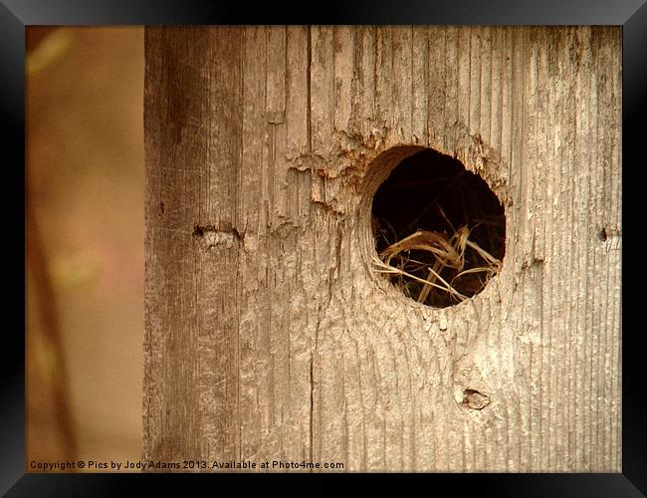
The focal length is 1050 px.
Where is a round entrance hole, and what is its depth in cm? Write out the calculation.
Location: (437, 230)
Opposite edges: (417, 152), (459, 302)
Apparent size = √((459 − 417)² + (302 − 152)²) = 156 px
True size ≈ 4.2 cm
Depth = focal length × true size / apparent size = 1050 × 4.2 / 156 = 28.3 cm
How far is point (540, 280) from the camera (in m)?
0.234
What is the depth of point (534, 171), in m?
0.232
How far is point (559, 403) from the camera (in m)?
0.235
